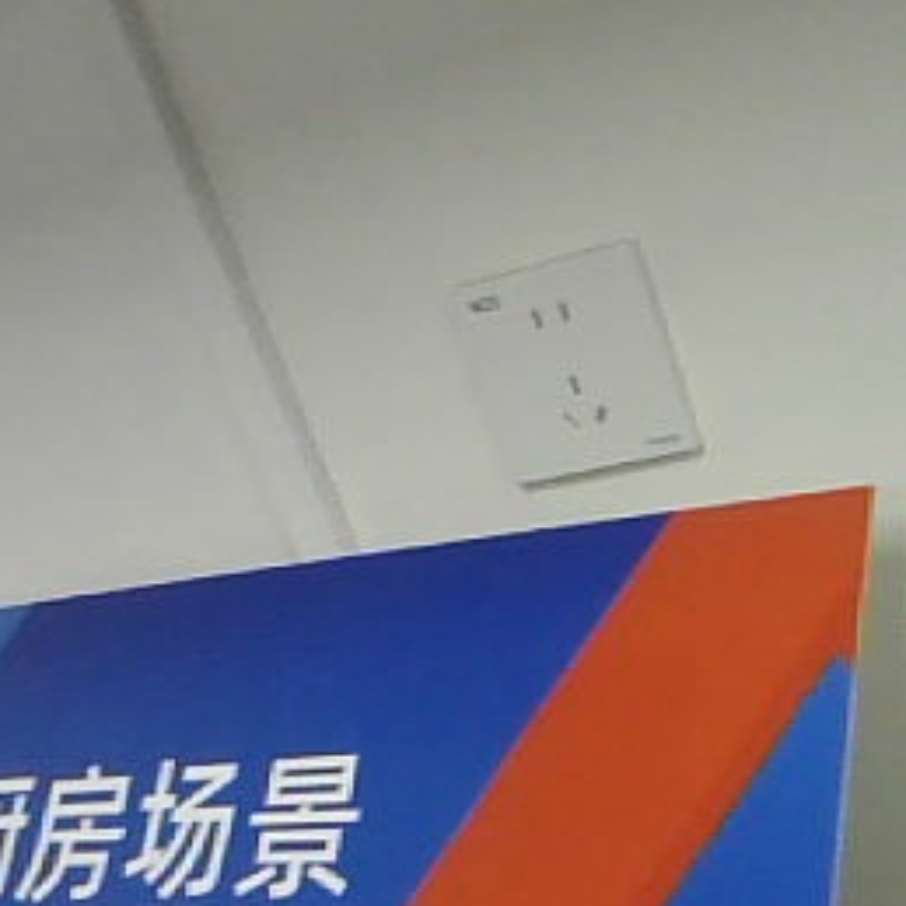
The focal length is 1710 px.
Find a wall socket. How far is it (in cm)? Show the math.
Pixel: (575, 362)
Edge pixels: (539, 264), (607, 477)
Apparent span = sqrt((607 - 539)^2 + (477 - 264)^2) = 224 px
Real span: about 9.3 cm
Depth = focal length * real span / apparent span = 1710 * 9.3 / 224 = 71.0 cm
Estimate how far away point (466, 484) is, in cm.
76.6
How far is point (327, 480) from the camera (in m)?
0.797
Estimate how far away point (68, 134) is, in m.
0.774
